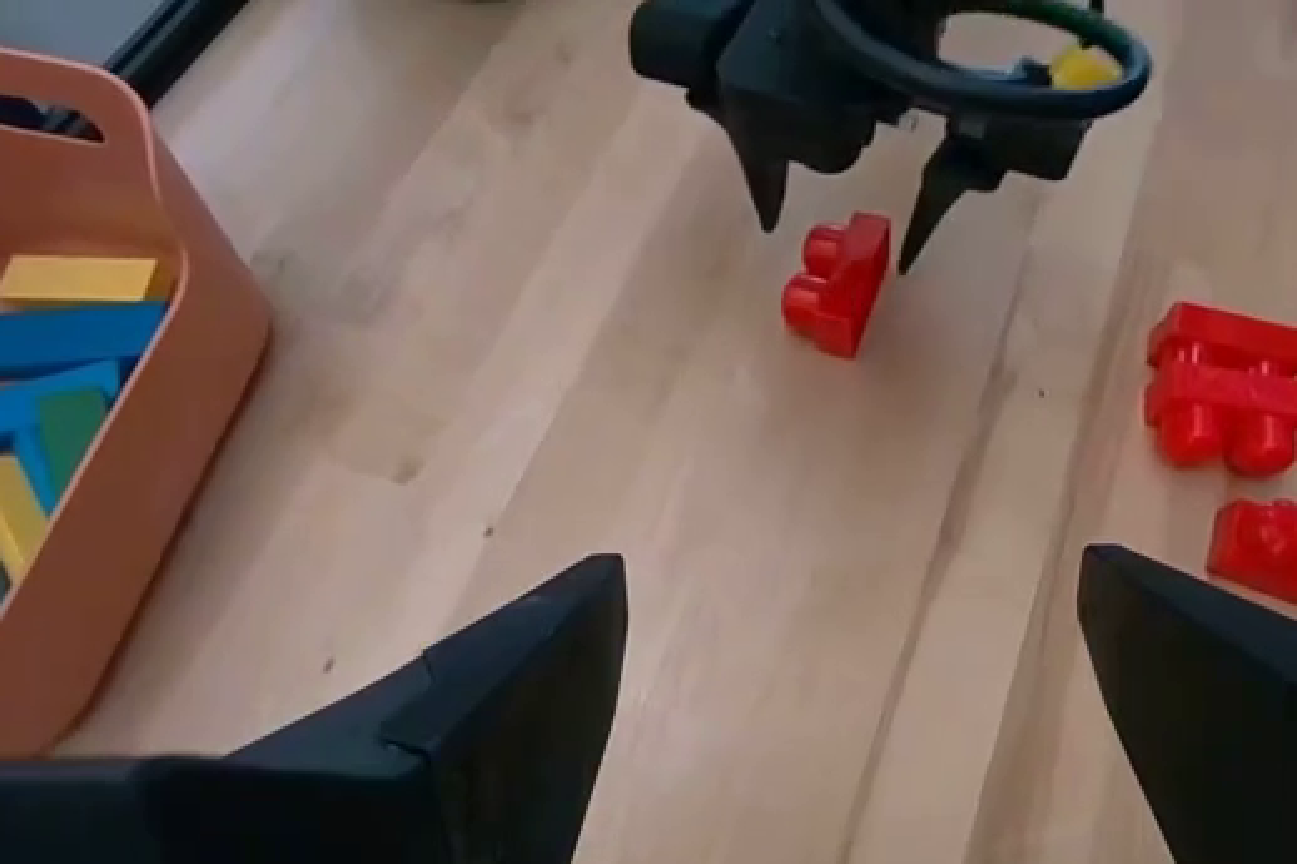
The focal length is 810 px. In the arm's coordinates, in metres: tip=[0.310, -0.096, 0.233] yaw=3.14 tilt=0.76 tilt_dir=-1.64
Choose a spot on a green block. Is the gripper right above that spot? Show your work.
Green block: pixel (68, 409)
Where the gripper would land: (759, 742)
Offset right in the picture ~ -0.298 m
Offset up in the picture ~ 0.133 m
Picture right, in the arm's axes = (cos(yaw), sin(yaw)) = (cos(3.14), sin(3.14)) = (-1.000, 0.002)
Picture up, in the arm's axes = (-sin(yaw), cos(yaw)) = (-0.002, -1.000)
Move = offset right * picture right + offset up * picture up = -0.298 * (-1.000, 0.002) + 0.133 * (-0.002, -1.000) = (0.298, -0.134) m
Goal = tip + move = (0.310, -0.096) + (0.298, -0.134) = (0.608, -0.230) m
Length of the move = sqrt(0.298**2 + (-0.134)**2) = 0.327 m
Lined up (within 0.02 m)? 0.327 >= 0.02, so no
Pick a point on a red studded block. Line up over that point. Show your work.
Red studded block: pixel (1230, 401)
Where the gripper would land: (759, 742)
Offset right in the picture ~ 0.207 m
Offset up in the picture ~ 0.138 m
Picture right, in the arm's axes = (cos(yaw), sin(yaw)) = (cos(3.14), sin(3.14)) = (-1.000, 0.002)
Picture up, in the arm's axes = (-sin(yaw), cos(yaw)) = (-0.002, -1.000)
Move = offset right * picture right + offset up * picture up = 0.207 * (-1.000, 0.002) + 0.138 * (-0.002, -1.000) = (-0.207, -0.138) m
Goal = tip + move = (0.310, -0.096) + (-0.207, -0.138) = (0.103, -0.234) m
Length of the move = sqrt((-0.207)**2 + (-0.138)**2) = 0.249 m
Lined up before the move (within 0.02 m)? 0.249 >= 0.02, so no
